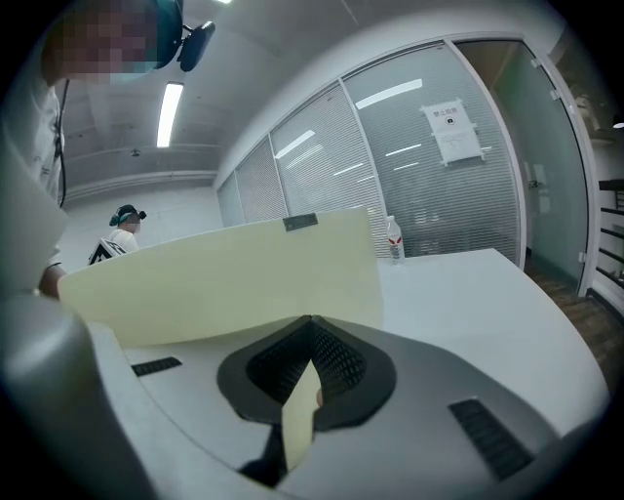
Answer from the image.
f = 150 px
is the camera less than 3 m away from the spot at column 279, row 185 yep
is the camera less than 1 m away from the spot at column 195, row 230 nope
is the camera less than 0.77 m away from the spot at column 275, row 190 nope
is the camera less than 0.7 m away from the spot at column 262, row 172 nope
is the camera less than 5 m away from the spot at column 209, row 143 yep
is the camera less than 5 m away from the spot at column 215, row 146 yep
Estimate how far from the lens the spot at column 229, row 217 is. 2.61 m
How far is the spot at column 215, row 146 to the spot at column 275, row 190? 1.87 m
